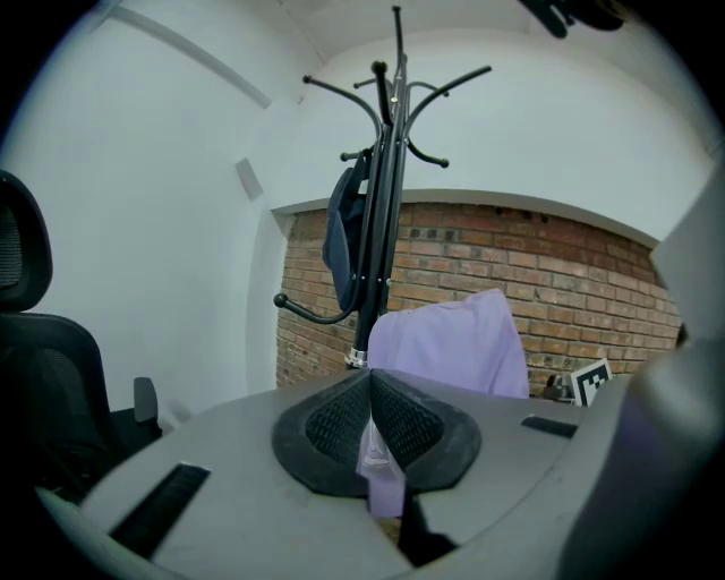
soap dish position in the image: not visible
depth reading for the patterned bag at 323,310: patterned bag not visible
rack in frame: yes
